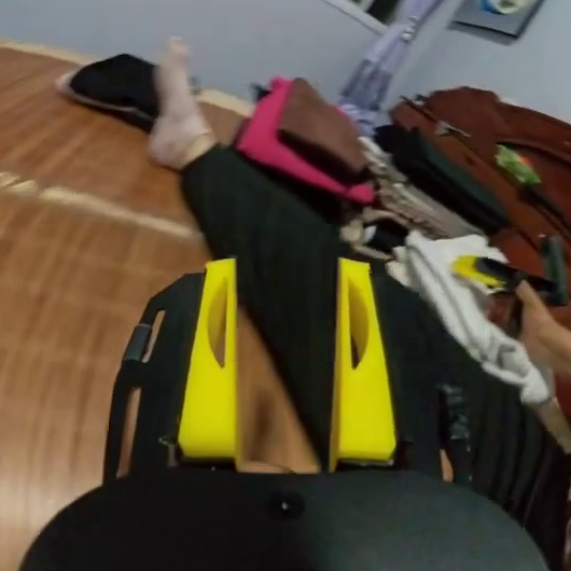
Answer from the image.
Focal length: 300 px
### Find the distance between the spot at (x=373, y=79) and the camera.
That's 150.0 centimetres.

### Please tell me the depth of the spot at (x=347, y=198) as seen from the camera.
Depth: 57.0 centimetres.

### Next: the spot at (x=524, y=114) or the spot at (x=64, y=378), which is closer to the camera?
That's the spot at (x=64, y=378).

